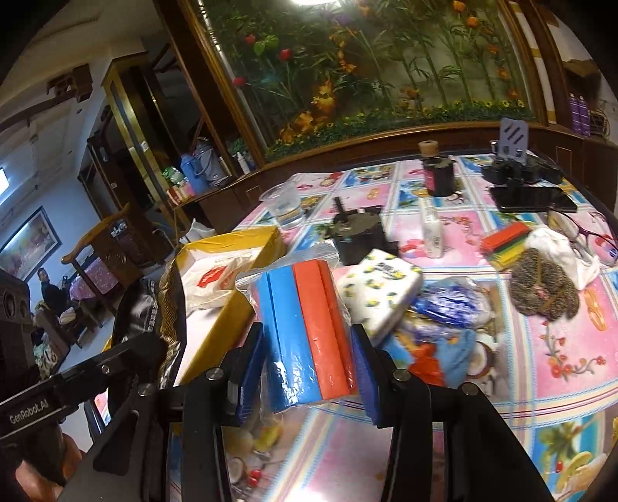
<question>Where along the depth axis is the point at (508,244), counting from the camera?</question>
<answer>Approximately 185 millimeters</answer>
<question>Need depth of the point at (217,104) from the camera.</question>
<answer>Approximately 1367 millimeters</answer>
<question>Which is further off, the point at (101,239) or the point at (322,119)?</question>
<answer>The point at (322,119)</answer>
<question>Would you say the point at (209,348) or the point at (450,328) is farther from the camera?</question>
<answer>The point at (209,348)</answer>
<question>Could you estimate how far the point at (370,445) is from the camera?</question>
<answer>Approximately 125 millimeters</answer>
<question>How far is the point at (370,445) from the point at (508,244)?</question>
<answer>Approximately 235 millimeters</answer>
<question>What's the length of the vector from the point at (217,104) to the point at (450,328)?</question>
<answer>Approximately 1899 millimeters</answer>
